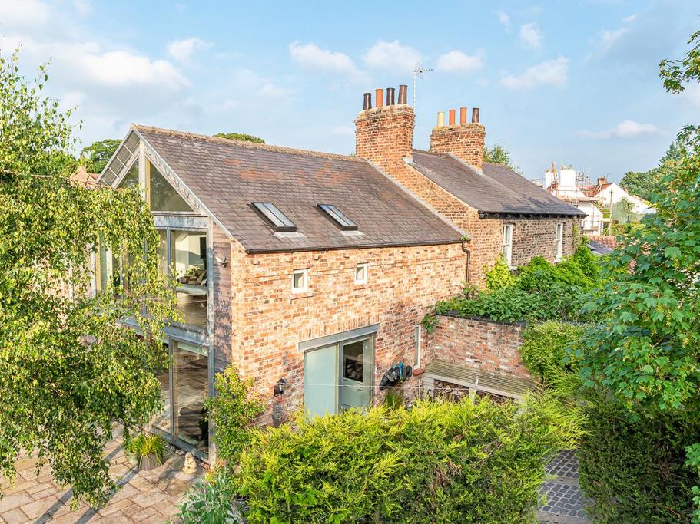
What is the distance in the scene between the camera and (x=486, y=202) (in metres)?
17.6

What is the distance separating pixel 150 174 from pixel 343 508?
918 cm

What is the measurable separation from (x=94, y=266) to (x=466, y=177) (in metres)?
14.2

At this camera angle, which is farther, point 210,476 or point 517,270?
point 517,270

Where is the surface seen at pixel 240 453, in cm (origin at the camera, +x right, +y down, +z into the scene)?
(-218, 380, 965)

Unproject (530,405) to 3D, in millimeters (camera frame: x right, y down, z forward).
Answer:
(2614, 2077, 6965)

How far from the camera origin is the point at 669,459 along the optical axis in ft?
21.2

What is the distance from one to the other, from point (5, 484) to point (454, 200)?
558 inches

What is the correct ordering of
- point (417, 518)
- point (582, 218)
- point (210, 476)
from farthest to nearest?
1. point (582, 218)
2. point (210, 476)
3. point (417, 518)

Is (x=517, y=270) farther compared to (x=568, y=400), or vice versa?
(x=517, y=270)

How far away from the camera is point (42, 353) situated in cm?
500

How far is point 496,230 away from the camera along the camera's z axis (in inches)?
665

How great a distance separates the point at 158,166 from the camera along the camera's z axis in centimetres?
1149

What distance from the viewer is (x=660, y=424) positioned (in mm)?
6467

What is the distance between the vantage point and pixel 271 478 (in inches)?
230

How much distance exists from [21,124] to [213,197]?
529 centimetres

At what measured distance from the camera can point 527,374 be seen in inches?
509

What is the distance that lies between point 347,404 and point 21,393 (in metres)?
8.62

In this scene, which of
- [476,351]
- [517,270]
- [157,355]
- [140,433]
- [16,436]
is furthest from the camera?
[517,270]

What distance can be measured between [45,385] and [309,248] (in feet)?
20.0

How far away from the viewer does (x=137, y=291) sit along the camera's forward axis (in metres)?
6.71

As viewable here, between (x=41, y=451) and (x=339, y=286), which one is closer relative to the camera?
(x=41, y=451)

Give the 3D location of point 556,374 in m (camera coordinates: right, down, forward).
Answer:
(5.14, 2.80, 11.95)
